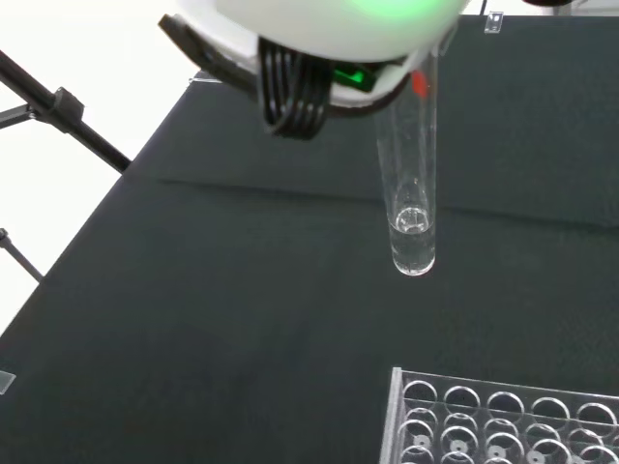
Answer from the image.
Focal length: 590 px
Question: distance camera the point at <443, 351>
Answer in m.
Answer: Estimated at 0.443 m.

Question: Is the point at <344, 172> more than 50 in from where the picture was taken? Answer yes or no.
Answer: No.

